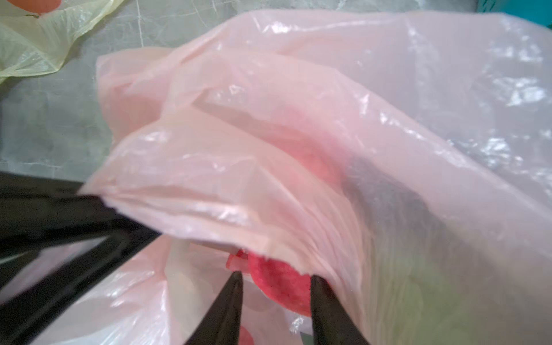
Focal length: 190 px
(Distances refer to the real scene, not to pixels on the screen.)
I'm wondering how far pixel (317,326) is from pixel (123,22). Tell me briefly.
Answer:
Roughly 34.7cm.
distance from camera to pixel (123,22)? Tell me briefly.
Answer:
Maybe 23.9cm.
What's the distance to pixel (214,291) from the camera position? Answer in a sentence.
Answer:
It's roughly 15.9cm from the lens.
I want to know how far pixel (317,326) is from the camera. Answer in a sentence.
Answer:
The camera is 7.8cm from pixel (317,326).
